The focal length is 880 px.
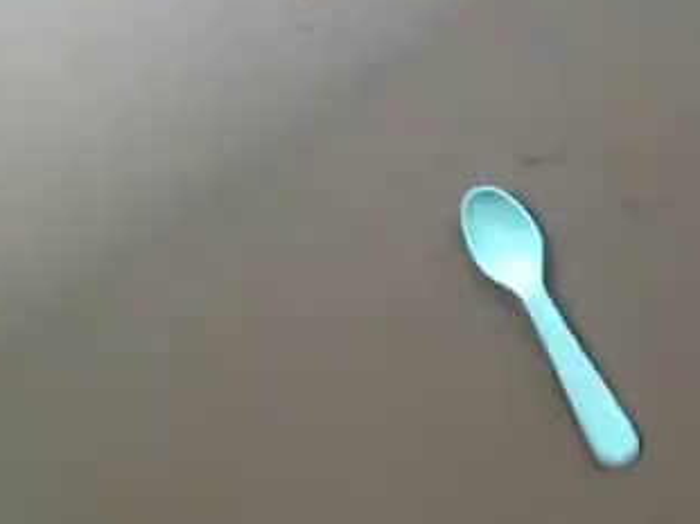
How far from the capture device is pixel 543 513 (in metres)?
0.45

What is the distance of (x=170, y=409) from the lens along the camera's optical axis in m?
0.47

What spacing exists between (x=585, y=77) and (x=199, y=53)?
0.18 meters

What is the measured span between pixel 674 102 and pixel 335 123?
0.521 feet

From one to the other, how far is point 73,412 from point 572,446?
0.27 m

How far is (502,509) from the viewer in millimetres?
455

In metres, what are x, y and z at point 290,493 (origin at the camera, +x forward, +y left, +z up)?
(0.473, 0.031, -0.124)

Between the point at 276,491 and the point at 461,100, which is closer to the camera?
the point at 461,100

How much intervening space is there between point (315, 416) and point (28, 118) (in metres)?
0.21

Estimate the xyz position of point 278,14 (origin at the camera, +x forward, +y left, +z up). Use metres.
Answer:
(0.411, 0.033, 0.116)

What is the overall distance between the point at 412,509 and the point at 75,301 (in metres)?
0.21

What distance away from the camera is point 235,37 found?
1.369 ft

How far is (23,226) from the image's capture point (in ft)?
1.51

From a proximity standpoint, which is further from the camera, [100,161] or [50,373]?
[50,373]

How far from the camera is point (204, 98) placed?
0.43m

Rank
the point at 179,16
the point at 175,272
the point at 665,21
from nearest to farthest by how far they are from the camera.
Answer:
the point at 665,21 → the point at 179,16 → the point at 175,272

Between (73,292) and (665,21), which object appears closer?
(665,21)

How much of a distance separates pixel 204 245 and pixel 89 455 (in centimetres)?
13.8

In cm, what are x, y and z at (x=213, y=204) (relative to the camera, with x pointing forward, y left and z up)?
(44.1, 6.7, 2.9)

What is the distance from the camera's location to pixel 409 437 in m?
0.45

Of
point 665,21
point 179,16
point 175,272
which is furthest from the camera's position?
point 175,272

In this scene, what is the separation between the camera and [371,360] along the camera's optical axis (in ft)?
1.47

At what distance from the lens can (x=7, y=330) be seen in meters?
0.48
